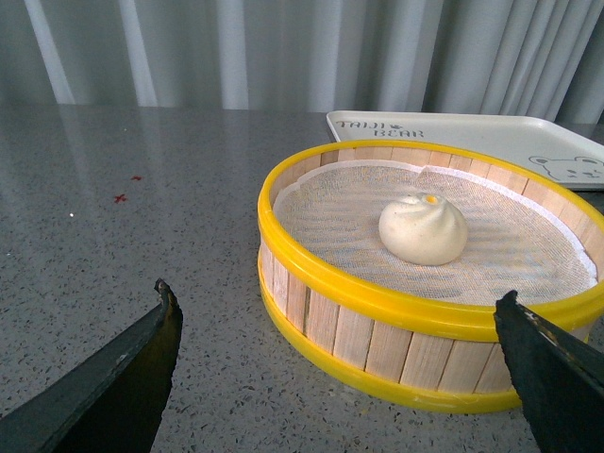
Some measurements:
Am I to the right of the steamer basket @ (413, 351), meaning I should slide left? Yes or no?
No

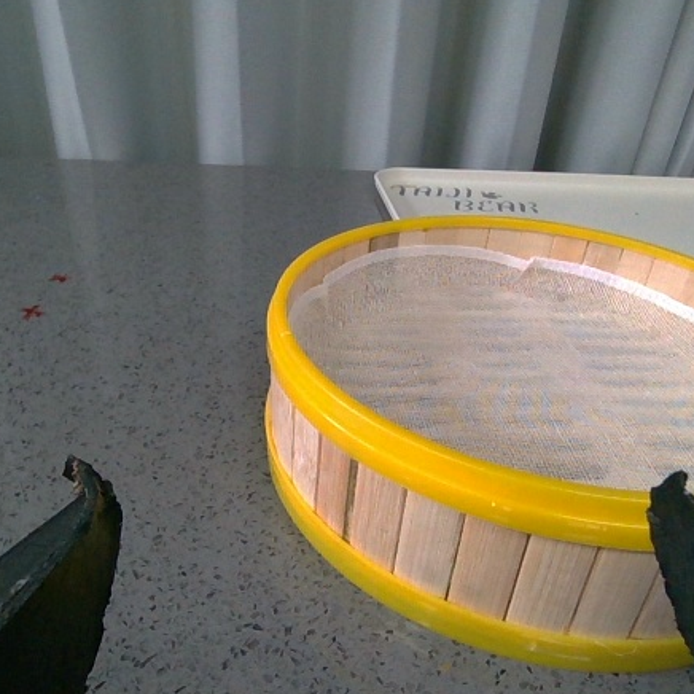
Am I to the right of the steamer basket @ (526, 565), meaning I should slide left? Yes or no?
No

